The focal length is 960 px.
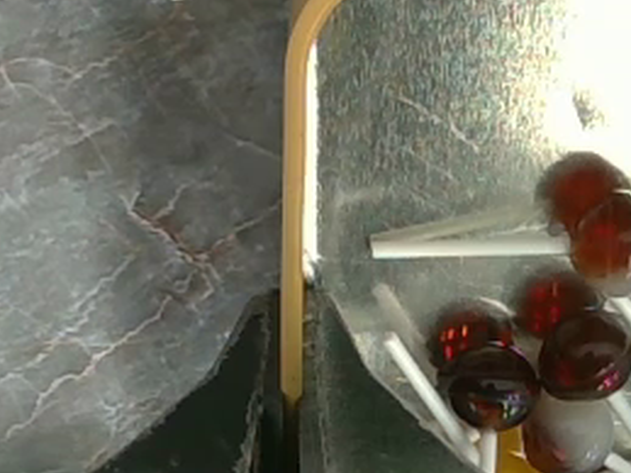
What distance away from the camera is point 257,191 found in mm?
152

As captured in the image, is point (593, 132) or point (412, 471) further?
point (593, 132)

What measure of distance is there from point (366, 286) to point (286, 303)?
0.162ft

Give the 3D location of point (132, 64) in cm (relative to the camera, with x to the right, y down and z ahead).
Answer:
(-2.8, -2.6, 14.4)

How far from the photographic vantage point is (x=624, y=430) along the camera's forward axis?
6.57 inches

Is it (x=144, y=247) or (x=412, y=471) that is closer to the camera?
(x=412, y=471)

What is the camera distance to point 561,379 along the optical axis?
152 mm

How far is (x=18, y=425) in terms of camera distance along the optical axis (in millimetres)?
167

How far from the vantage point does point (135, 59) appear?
0.143m

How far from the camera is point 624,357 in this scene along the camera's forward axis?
151mm

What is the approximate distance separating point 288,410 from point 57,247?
0.068m

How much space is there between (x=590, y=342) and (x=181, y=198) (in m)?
0.068

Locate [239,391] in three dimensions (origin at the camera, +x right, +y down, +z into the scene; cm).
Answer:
(-0.8, 1.6, 10.2)

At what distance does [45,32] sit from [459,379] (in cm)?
8.4

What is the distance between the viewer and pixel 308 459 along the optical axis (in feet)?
0.283

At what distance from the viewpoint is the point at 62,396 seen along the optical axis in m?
0.165

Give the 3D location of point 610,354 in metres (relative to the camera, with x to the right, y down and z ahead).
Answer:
(0.046, 0.018, 0.150)

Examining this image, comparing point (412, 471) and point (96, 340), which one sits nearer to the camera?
point (412, 471)

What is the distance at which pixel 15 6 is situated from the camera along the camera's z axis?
14.0 cm

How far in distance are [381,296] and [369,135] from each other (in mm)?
28

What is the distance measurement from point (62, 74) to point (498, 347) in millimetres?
82
